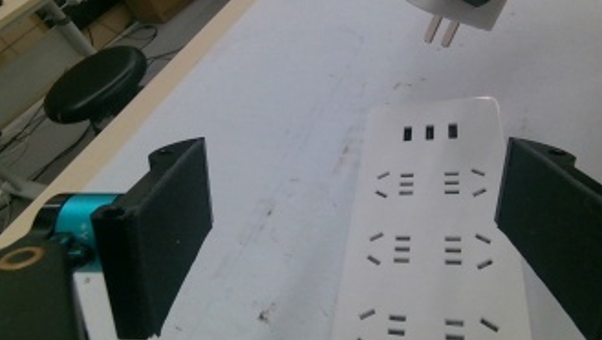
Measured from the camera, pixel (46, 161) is 1.750 m away.
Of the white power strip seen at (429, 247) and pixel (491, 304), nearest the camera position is pixel (491, 304).
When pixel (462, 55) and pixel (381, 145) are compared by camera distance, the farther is pixel (462, 55).
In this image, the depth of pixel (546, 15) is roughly 0.329 m.
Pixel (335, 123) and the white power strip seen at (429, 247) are 0.154 m apart.
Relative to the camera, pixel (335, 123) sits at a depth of 0.328 m.
